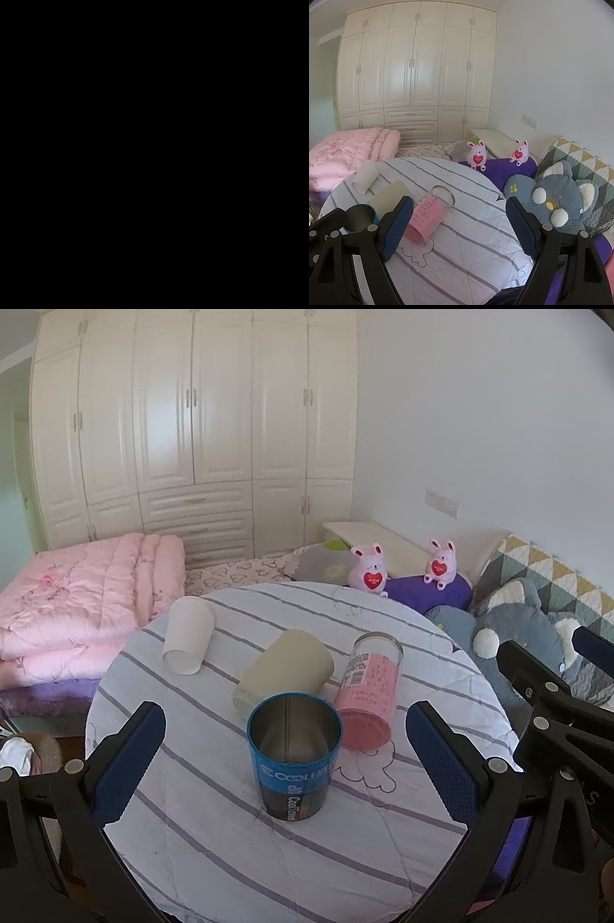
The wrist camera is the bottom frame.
- Estimate the distance from the camera to the beige cup seen at column 283, row 676.
[A] 7.5 centimeters [B] 58.5 centimeters [C] 14.9 centimeters [D] 29.6 centimeters
- D
- Range to the pink label seen at column 370, row 691?
[A] 10.9 centimeters [B] 26.6 centimeters [C] 17.0 centimeters
- B
- How far is the white wardrobe seen at column 196, row 427 located from the round table seen at column 243, row 852?
[A] 456.8 centimeters [B] 208.0 centimeters
- B
